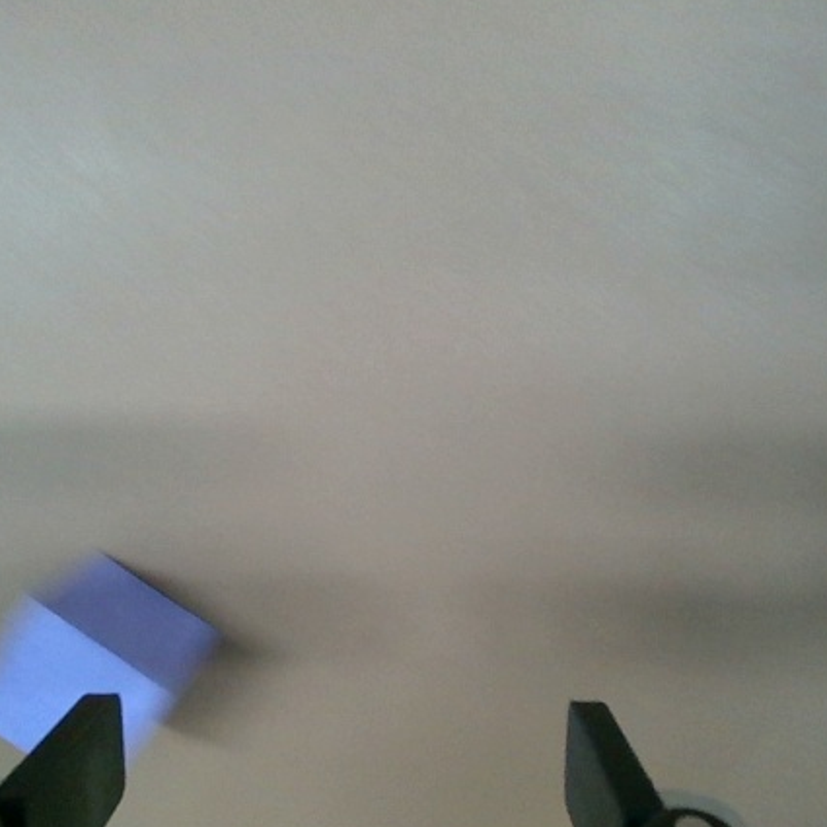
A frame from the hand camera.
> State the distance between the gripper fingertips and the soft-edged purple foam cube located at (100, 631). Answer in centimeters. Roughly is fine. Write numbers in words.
sixteen centimetres
